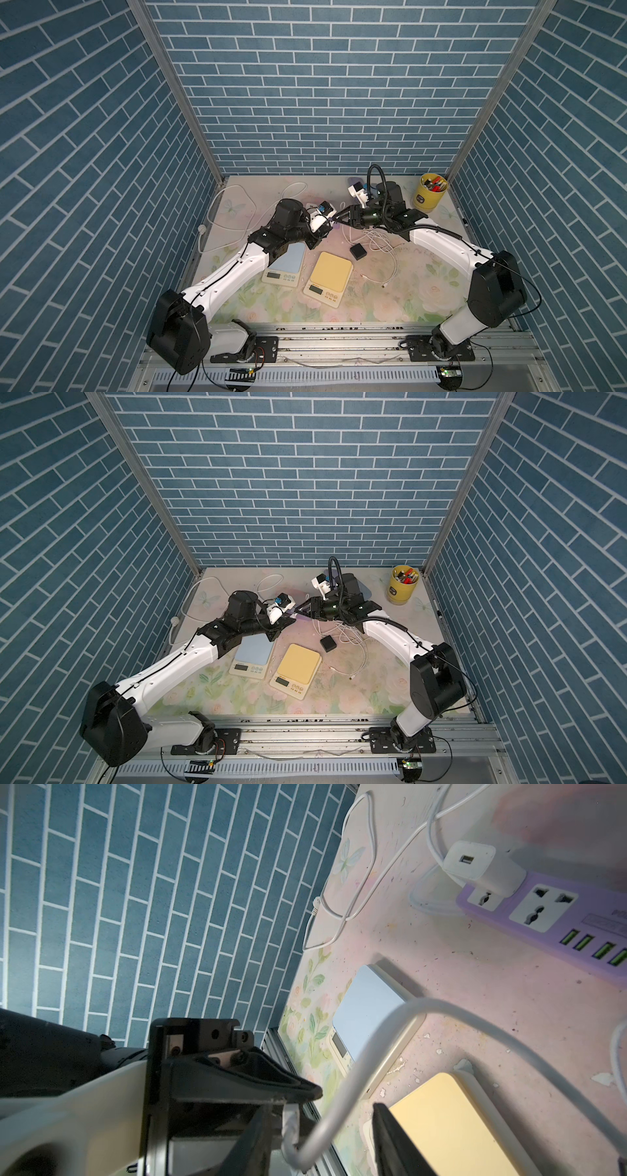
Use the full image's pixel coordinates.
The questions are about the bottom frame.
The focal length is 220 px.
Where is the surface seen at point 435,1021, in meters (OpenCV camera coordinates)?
(0.156, 0.042, 0.287)

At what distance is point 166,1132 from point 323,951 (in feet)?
1.535

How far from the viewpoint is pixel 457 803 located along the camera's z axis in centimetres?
31.4

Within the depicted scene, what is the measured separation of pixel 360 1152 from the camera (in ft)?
1.146

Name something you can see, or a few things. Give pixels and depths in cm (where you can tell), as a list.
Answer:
- blue-topped scale (368,1008): 34.5 cm
- purple power strip (542,913): 19.7 cm
- white cable (373,1042)

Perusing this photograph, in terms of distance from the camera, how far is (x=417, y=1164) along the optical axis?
0.207ft

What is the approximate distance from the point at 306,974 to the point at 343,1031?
0.814 feet

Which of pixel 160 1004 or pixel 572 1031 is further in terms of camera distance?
pixel 160 1004

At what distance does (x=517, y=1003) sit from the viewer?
223mm

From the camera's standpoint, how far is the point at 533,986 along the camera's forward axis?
8.50 inches

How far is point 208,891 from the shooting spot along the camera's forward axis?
0.543 meters

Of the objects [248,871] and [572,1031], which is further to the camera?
[248,871]

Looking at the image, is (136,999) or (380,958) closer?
(380,958)

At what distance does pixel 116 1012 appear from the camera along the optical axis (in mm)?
545

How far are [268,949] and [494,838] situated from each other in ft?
1.768

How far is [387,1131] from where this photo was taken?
0.076m

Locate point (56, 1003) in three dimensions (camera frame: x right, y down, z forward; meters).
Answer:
(-0.576, 0.032, 0.488)

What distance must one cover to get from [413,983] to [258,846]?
0.497m
